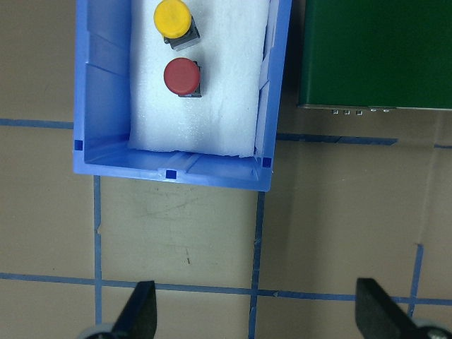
the red button located at (181, 75) - width - 4 cm
Euclidean the yellow button located at (171, 14)–the red button located at (181, 75) - 6 cm
